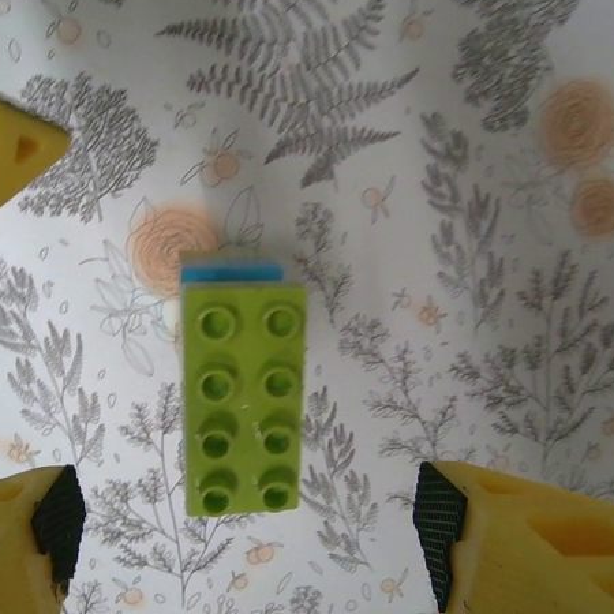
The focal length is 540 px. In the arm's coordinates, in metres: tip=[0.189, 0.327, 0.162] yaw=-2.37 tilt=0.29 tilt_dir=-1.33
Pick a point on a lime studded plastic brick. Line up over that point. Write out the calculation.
Lime studded plastic brick: pixel (242, 328)
Where the gripper would land: (223, 397)
Gap right in the picture ≈ 0.005 m
Gap up in the picture ≈ 0.016 m
Picture right, in the arm's axes = (cos(yaw), sin(yaw)) = (cos(-2.37), sin(-2.37)) = (-0.717, -0.697)
Picture up, in the arm's axes = (-sin(yaw), cos(yaw)) = (0.697, -0.717)
Move = gap right × picture right + gap up × picture up = 0.005 × (-0.717, -0.697) + 0.016 × (0.697, -0.717) = (0.008, -0.015) m
Target = tip + move = (0.189, 0.327) + (0.008, -0.015) = (0.197, 0.312) m
Length of the move = √(0.008² + (-0.015)²) = 0.017 m
Already lined up (within 0.02 m)? 0.017 < 0.02, so yes
